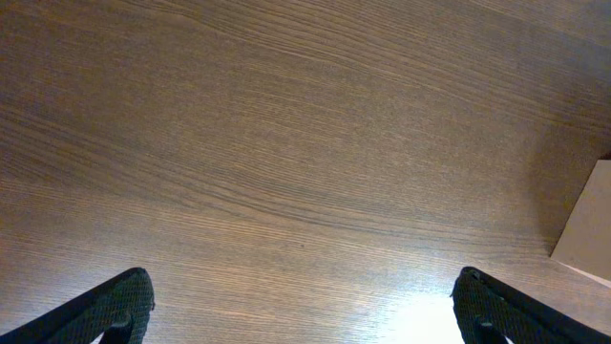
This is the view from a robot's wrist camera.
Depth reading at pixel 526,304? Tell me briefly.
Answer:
The camera is 2.7 in from pixel 526,304.
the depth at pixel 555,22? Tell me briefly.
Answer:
It's 13.9 in away.
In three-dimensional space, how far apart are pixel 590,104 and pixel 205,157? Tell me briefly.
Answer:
Looks like 17.7 in.
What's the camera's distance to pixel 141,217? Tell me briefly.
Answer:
11.5 in.
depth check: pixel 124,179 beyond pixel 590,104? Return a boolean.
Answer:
False
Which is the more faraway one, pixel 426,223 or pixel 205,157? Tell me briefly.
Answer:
It's pixel 426,223.
